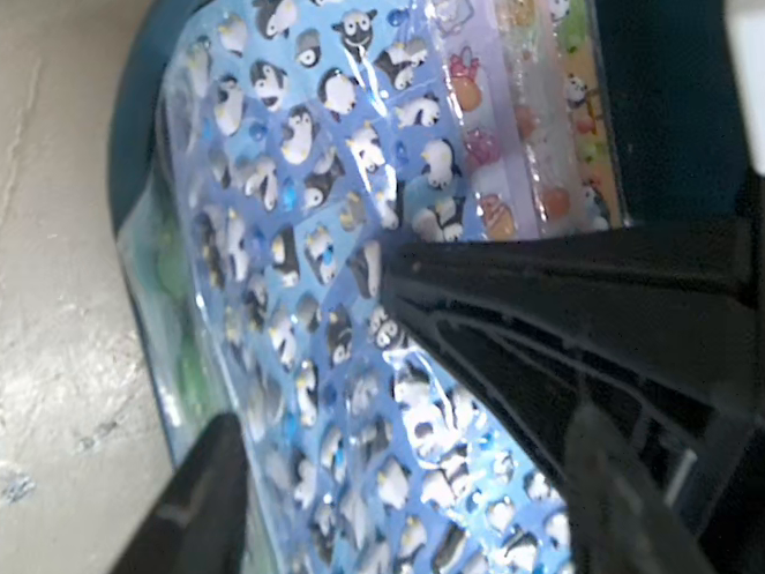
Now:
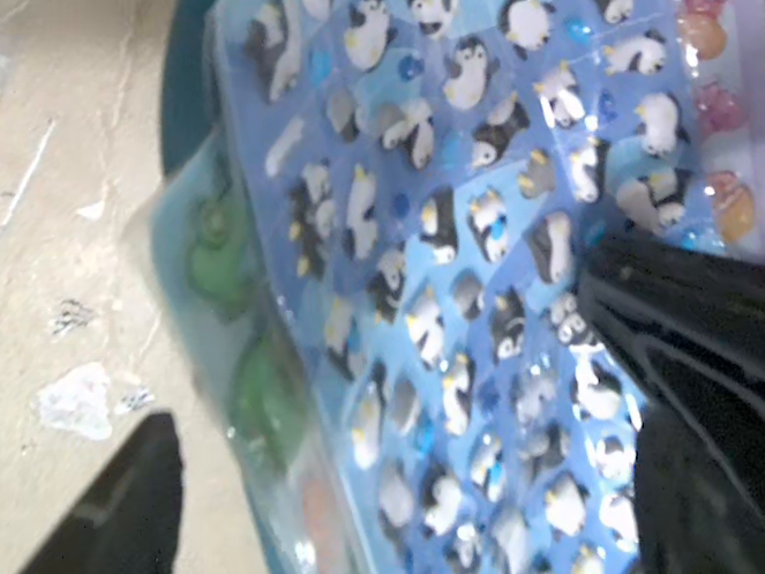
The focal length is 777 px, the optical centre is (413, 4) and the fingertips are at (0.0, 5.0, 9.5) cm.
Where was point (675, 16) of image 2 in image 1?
[444, 81]
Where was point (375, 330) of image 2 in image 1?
[253, 336]
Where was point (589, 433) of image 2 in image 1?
[406, 420]
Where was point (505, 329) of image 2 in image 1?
[337, 338]
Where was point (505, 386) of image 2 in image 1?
[341, 385]
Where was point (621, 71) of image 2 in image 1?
[409, 125]
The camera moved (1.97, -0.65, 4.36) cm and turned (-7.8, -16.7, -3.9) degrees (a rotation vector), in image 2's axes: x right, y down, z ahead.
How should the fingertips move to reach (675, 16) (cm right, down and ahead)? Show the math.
In image 1: (444, 81)
Lens distortion: small, but non-square pixels can throw off triangulation
Depth by eye ≈ 13.3 cm
Right of the camera = (x - centre x) * depth / focal length = (675 - 413) * 13.3 / 777 = 4.5 cm
Down from the camera = (y - centre y) * depth / focal length = (16 - 4) * 13.3 / 777 = 0.2 cm
Offset = (right, down, depth) - fingertips = (4.5, 0.2, 13.3) - (0.0, 5.0, 9.5) = (4.5, -4.8, 3.8) cm
Would the fingertips close on that exact spot? no
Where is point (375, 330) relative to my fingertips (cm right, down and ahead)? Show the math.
In image 1: (253, 336)
Lens distortion: small
Corrected for the turn = (253, 336) rotated by (7.8, 16.7, 3.9) degrees = (467, 208)
Shift in y = 208 - 330 = -122 px
Pixels from centre = 208 - 4 = 204 px
Depth = (focal length * move down - pixels from centre * move ahead) / shift = (777 * (-0.65) - 204 * 4.36) / (-122) = (-505.05 - 889.44) / (-122) = -1394.49 / (-122) = 11.4 cm
Right of the camera ≈ -0.5 cm
Down from the camera ≈ 4.5 cm
Offset = (right, down, depth) - fingertips = (-0.5, 4.5, 11.4) - (0.0, 5.0, 9.5) = (-0.5, -0.5, 1.9) cm
Would the fingertips close on that exact spot? no
